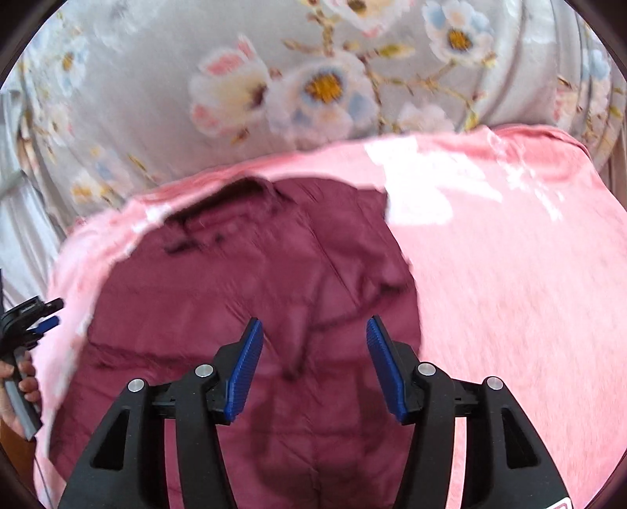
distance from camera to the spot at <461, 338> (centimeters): 17
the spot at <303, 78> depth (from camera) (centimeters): 34
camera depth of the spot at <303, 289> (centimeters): 23
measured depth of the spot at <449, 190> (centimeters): 31
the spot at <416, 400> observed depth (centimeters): 6
